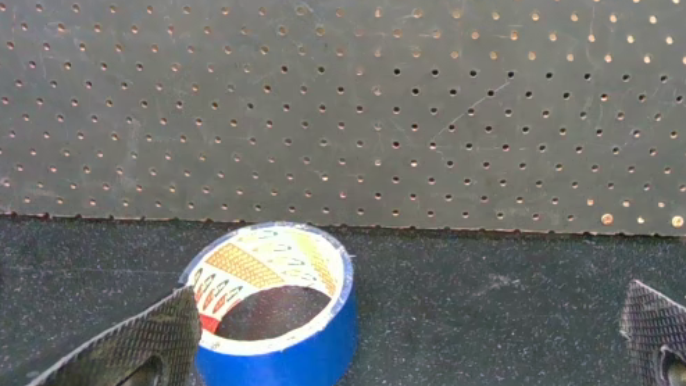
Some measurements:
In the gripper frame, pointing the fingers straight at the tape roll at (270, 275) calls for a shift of 3.6 in to the left and 5.0 in down.
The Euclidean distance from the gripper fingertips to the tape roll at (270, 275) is 8.2 in.
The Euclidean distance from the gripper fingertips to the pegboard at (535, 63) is 9.1 in.
